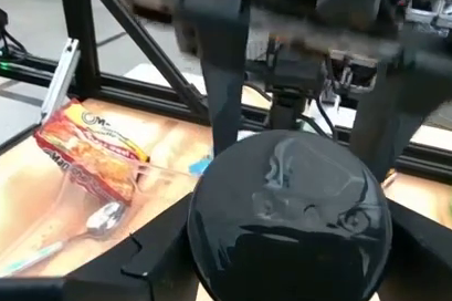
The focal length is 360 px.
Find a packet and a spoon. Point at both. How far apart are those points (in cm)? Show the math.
Packet: at (93, 153), depth ≈ 40.6 cm
Spoon: at (105, 219), depth ≈ 40.3 cm
Difference across the image ≈ 7.6 cm
Depth difference = 40.6 − 40.3 = 0.3 cm
Straight-line distance = √(difference across the image² + depth difference²) = √(7.6² + 0.3²) = 7.6 cm
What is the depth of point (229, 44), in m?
0.135
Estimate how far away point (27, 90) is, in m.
2.349
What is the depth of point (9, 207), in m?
0.417
